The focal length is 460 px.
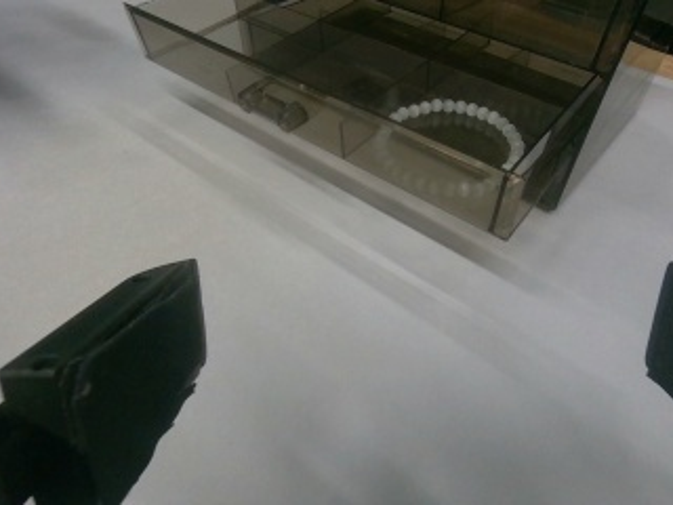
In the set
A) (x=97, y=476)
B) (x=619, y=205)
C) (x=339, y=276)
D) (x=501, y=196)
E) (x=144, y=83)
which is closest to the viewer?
(x=97, y=476)

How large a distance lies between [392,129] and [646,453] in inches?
5.63

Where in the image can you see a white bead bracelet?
[465, 127]

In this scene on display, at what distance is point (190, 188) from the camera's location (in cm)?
24.0

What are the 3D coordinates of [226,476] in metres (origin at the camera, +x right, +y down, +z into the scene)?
(-0.034, 0.070, 0.146)

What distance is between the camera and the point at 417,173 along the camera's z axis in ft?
0.577

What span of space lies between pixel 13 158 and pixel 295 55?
0.165 meters

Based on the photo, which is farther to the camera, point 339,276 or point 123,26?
point 123,26

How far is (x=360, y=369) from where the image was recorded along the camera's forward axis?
0.169 meters

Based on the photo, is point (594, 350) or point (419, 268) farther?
point (419, 268)

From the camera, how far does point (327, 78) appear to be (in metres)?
0.278

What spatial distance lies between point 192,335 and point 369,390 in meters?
0.097

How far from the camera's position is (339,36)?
25.4cm

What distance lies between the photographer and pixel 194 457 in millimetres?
151

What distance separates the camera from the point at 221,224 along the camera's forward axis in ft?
0.728

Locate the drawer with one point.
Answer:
[354, 104]

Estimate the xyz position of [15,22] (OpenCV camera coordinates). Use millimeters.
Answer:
(-248, -179, 378)

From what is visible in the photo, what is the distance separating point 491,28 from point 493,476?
17.7 cm

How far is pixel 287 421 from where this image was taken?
0.157 meters
